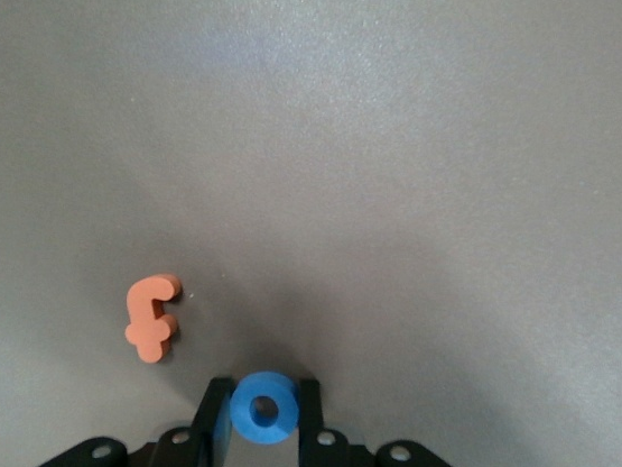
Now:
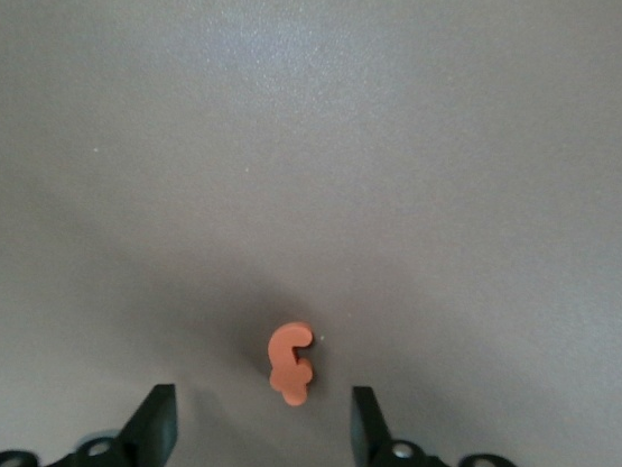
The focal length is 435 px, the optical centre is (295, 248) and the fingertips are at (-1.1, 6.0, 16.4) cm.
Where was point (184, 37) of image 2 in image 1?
out of view
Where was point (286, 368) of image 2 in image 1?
[143, 321]
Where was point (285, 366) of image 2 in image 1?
[143, 319]
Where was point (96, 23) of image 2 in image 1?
out of view
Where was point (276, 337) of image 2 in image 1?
[137, 286]
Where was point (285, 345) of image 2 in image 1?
[145, 296]
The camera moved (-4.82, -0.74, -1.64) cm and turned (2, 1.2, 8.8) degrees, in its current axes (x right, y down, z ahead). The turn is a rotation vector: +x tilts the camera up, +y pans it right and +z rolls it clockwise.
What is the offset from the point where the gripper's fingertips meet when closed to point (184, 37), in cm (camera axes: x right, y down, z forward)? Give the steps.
Same point in image 1: out of view, so can't triangulate
Depth ≈ 16.4 cm
Right of the camera = (x - centre x) * depth / focal length = (184 - 295) * 16.4 / 435 = -4.2 cm
Down from the camera = (y - centre y) * depth / focal length = (37 - 248) * 16.4 / 435 = -8.0 cm
Offset = (right, down, depth) - fingertips = (-4.2, -8.0, 16.4) - (-1.1, 6.0, 16.4) = (-3.1, -14.0, 0.0) cm
Would the fingertips close on that exact spot? no
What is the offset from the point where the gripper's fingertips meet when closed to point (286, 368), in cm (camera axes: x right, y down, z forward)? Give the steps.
Same point in image 1: (143, 321)
Lens distortion: small
Without the rotation = (143, 321) rotated by (-2, -1.2, -8.8) degrees = (146, 361)
Shift in x = 146 - 286 = -140 px
Pixels from centre = 146 - 295 = -149 px
Depth = (focal length * move right - pixels from centre * move ahead) / shift = (435 * (-4.82) - (-149) * (-1.64)) / (-140) = (-2096.7 - 244.36) / (-140) = -2341.06 / (-140) = 16.7 cm
Right of the camera = (x - centre x) * depth / focal length = (286 - 295) * 16.7 / 435 = -0.3 cm
Down from the camera = (y - centre y) * depth / focal length = (368 - 248) * 16.7 / 435 = 4.6 cm
Offset = (right, down, depth) - fingertips = (-0.3, 4.6, 16.7) - (-1.1, 6.0, 16.4) = (0.8, -1.4, 0.3) cm
Would the fingertips close on that exact spot? maybe
